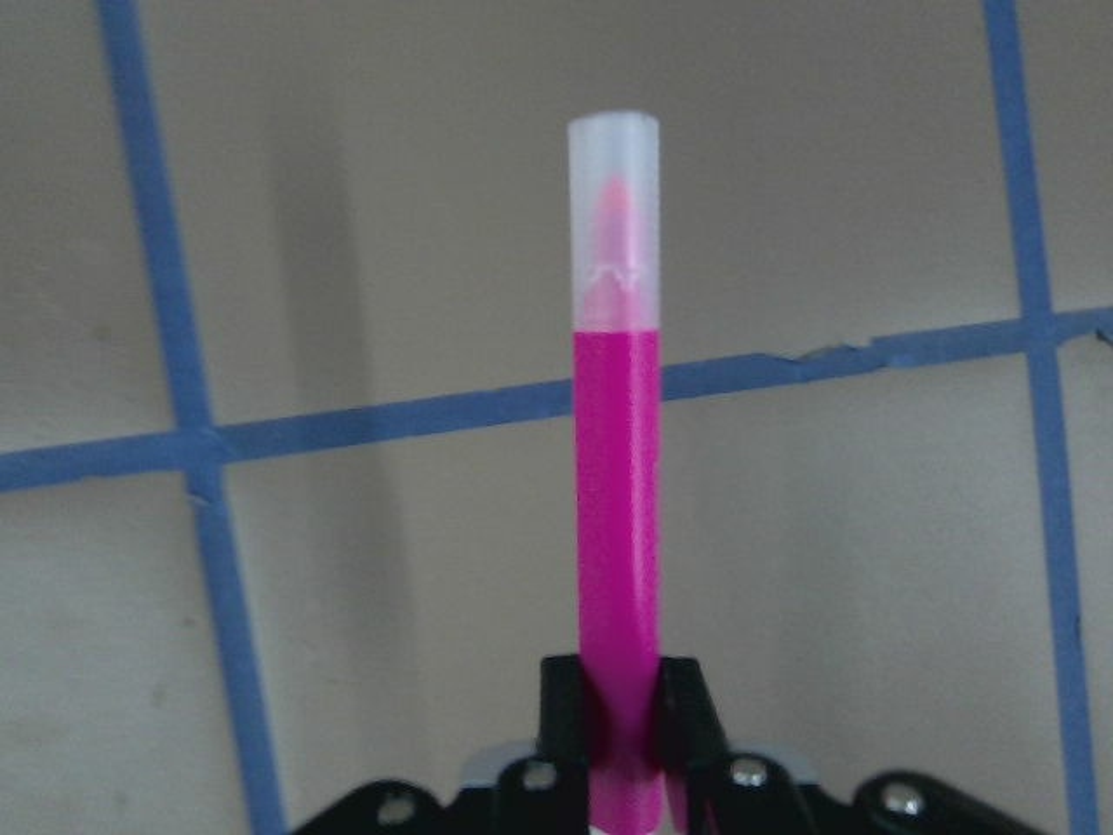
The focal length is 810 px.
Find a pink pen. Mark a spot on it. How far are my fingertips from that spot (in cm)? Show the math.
Where the fingertips would meet: pixel (619, 708), depth: about 16.0 cm
Pink pen: pixel (616, 320), depth: about 13.6 cm
Ahead = object depth - fingertip depth = 13.6 - 16.0 = -2.4 cm
Right of the fingertips: about -0.2 cm
Down from the fingertips: about -7.4 cm
Straight-line distance = sqrt(ahead^2 + right^2 + down^2) = sqrt((-2.4)^2 + (-0.2)^2 + (-7.4)^2) = 7.8 cm
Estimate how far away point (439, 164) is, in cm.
21.4
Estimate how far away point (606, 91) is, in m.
0.217
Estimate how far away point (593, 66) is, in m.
0.216
